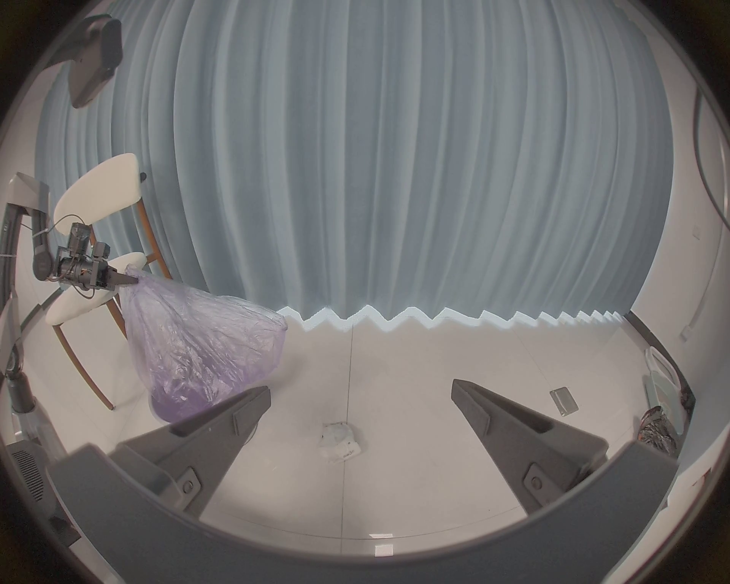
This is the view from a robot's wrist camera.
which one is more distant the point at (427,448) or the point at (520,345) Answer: the point at (520,345)
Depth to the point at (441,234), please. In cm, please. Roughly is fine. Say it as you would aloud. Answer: sixty-four centimetres
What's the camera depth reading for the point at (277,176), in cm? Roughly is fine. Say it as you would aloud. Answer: fifty-three centimetres
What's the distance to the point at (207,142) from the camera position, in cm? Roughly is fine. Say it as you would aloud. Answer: forty-seven centimetres
